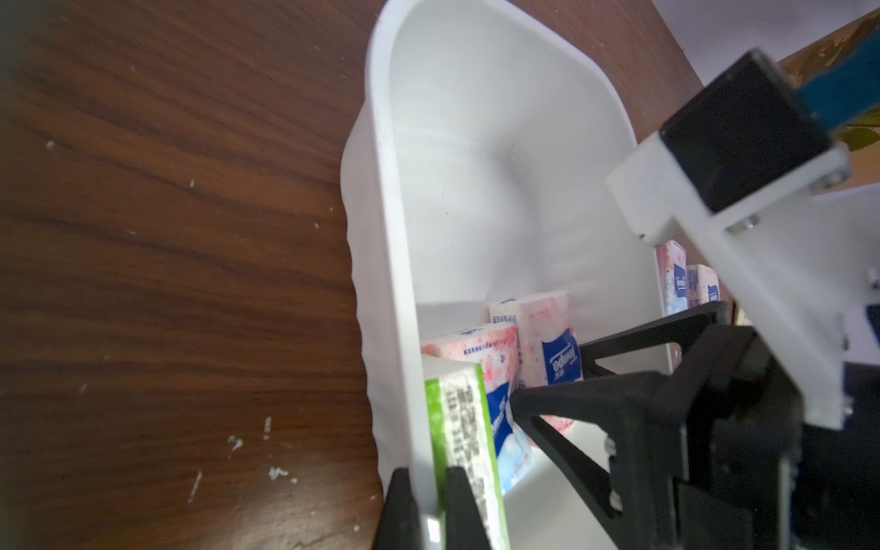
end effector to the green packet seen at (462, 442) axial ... 7 mm.
